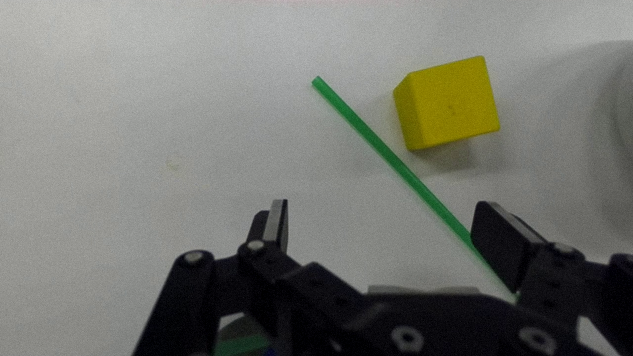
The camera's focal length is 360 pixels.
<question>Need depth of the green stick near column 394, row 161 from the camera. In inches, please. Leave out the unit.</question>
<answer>11.2</answer>
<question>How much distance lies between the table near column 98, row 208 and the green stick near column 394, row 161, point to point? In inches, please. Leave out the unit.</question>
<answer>9.5</answer>
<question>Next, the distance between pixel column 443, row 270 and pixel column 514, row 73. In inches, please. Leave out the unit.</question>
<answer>6.4</answer>
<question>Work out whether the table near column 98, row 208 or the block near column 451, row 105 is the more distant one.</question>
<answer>table</answer>
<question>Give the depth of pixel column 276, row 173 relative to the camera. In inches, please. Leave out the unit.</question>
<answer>11.4</answer>
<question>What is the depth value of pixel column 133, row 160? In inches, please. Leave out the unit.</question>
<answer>11.5</answer>
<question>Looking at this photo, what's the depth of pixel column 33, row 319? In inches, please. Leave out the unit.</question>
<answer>11.8</answer>
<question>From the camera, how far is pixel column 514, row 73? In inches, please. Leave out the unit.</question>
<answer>11.0</answer>
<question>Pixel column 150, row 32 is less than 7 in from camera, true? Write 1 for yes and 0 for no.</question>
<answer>0</answer>
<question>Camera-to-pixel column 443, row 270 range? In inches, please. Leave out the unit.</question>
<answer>11.3</answer>
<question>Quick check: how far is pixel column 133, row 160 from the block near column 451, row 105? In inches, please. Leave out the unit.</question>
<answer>9.6</answer>
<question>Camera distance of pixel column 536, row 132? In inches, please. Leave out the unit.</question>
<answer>11.0</answer>
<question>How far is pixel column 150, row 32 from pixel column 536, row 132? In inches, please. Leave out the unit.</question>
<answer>12.3</answer>
